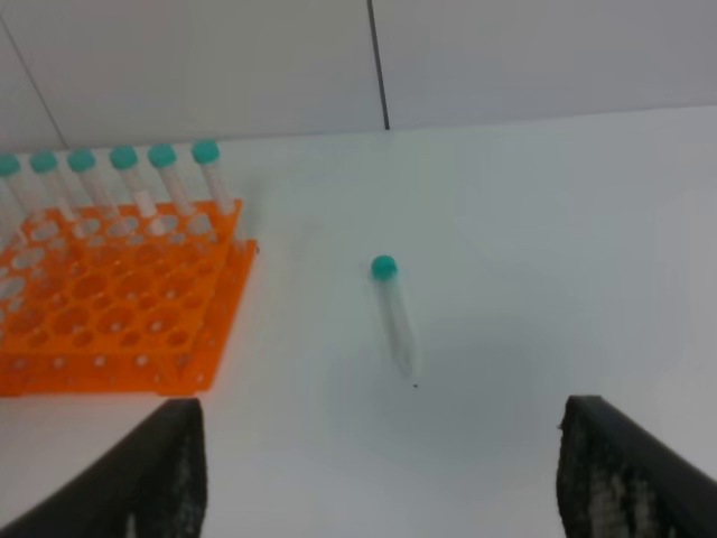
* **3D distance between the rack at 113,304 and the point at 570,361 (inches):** 13.4
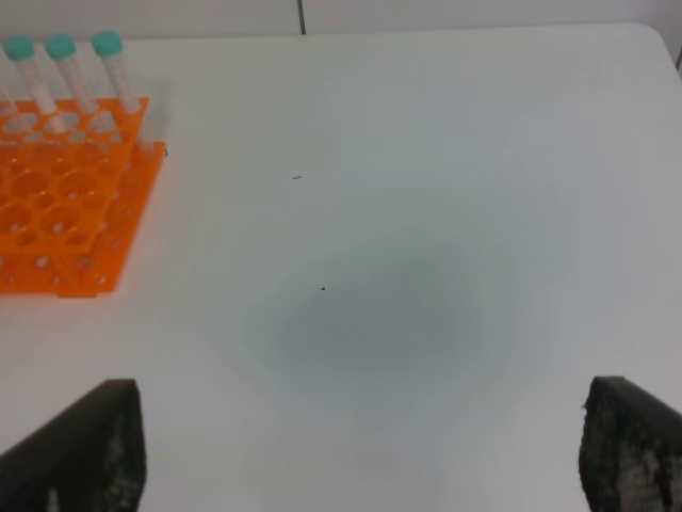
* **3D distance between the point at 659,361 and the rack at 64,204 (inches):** 16.6
